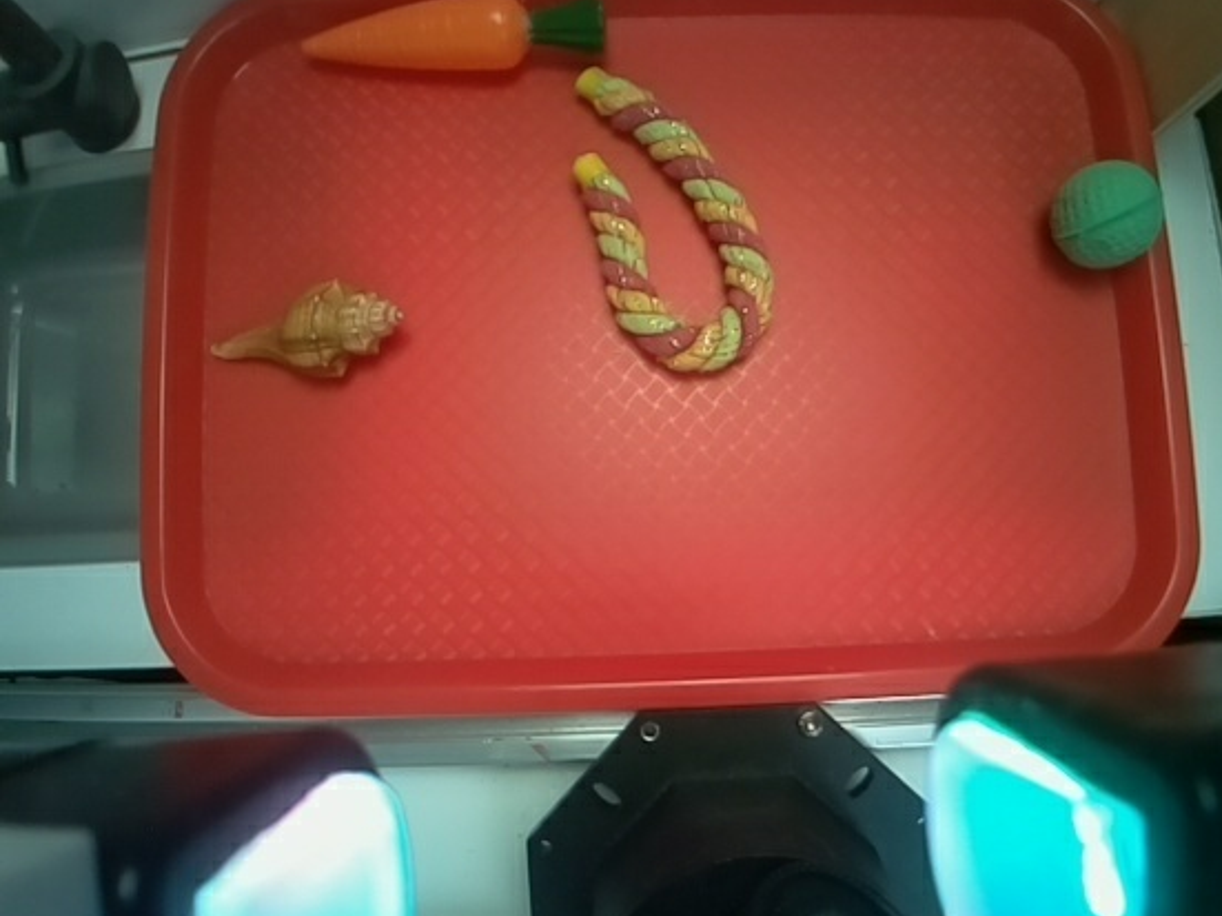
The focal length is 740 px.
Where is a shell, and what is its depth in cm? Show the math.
Location: (322, 329)
Opposite edges: (292, 307), (333, 378)
Span in pixels = sqrt((333 - 292)^2 + (378 - 307)^2) = 82 px
True span: about 2.8 cm
Distance from the camera = focal length * true span / span in pixels = 740 * 2.8 / 82 = 25.3 cm
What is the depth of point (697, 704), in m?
0.27
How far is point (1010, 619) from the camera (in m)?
0.28
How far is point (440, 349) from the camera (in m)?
0.28
